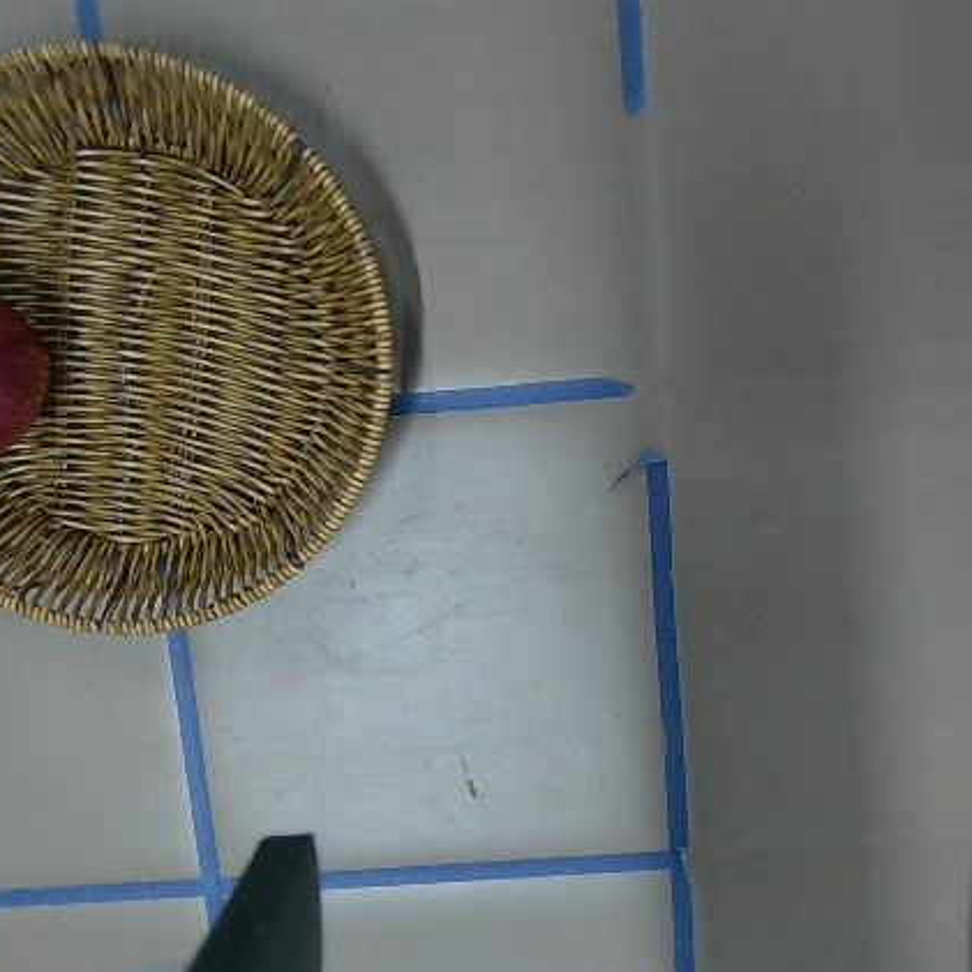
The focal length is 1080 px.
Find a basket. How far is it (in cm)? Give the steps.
Location: (158, 308)
Edge pixels: (47, 44), (164, 630)
Apparent size = sqrt((164 - 47)^2 + (630 - 44)^2) = 598 px
Real size: about 25.4 cm
Distance = focal length * real size / apparent size = 1080 * 25.4 / 598 = 45.9 cm
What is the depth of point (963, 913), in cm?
54.9
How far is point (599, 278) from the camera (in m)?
0.492
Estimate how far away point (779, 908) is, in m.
0.551
